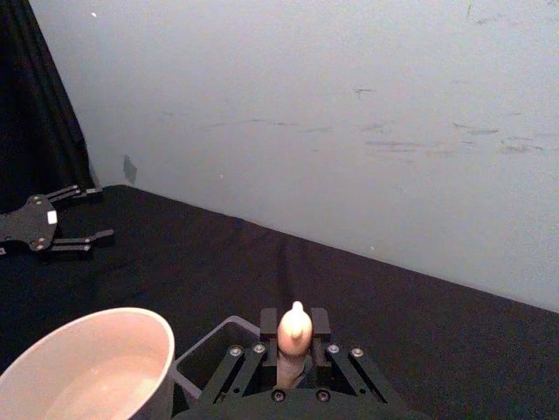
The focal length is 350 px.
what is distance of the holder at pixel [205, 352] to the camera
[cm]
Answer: I'd say 19.9 cm.
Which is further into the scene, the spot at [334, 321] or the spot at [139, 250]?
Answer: The spot at [139, 250] is the farther one.
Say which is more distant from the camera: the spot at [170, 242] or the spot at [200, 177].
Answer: Probably the spot at [200, 177].
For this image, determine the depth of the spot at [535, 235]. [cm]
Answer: Estimated at 33.8 cm.
